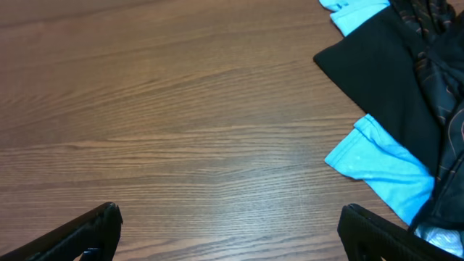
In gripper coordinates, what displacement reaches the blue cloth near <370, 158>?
right 190 mm / down 97 mm / forward 203 mm
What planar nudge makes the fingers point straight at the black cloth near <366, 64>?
right 218 mm / up 11 mm
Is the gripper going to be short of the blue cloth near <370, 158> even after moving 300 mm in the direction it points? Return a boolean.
false
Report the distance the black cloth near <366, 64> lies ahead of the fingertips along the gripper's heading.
316 mm
